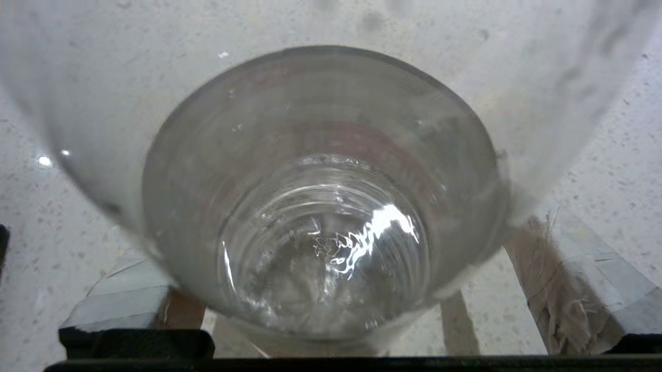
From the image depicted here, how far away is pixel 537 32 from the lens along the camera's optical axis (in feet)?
0.742

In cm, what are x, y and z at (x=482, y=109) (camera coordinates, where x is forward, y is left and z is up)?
(19.8, -8.7, 4.7)

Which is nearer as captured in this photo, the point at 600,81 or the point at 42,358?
the point at 42,358

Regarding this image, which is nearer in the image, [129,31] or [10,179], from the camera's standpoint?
[10,179]

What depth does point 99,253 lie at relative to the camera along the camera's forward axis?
160 mm

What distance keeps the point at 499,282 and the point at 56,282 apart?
20.7 cm

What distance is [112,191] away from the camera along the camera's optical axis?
0.164 m

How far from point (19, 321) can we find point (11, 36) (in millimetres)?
197

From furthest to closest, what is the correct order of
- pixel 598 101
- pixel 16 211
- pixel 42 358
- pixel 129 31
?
pixel 129 31, pixel 598 101, pixel 16 211, pixel 42 358

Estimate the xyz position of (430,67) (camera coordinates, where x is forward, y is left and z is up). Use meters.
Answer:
(0.212, -0.060, 0.077)

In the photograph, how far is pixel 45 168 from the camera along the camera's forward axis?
7.09 inches

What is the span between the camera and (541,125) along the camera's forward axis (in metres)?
0.193

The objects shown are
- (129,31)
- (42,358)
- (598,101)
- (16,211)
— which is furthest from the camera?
(129,31)

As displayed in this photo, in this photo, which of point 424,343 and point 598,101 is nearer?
point 424,343

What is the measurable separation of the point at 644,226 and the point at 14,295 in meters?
0.308

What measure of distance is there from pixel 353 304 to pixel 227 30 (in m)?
0.198

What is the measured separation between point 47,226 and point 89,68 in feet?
0.343

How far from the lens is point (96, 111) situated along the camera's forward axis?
0.610ft

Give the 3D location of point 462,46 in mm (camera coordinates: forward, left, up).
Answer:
(220, -84, 94)

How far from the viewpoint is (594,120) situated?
0.195 meters

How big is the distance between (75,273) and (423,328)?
0.538 ft

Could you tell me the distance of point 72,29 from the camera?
0.227 meters

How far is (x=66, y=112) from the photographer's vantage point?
0.192m
